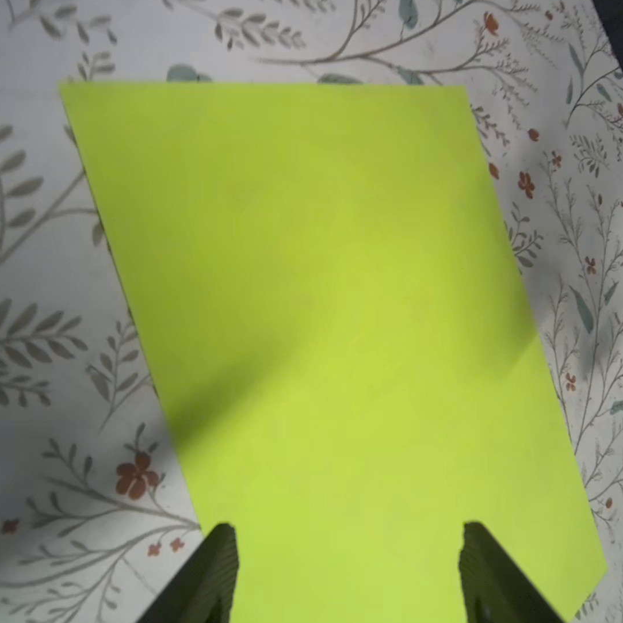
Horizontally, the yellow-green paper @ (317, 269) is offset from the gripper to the left.
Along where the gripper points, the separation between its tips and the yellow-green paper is 10.1 centimetres.
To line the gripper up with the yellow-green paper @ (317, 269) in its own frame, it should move 1.2 centimetres left and 3.0 centimetres up.
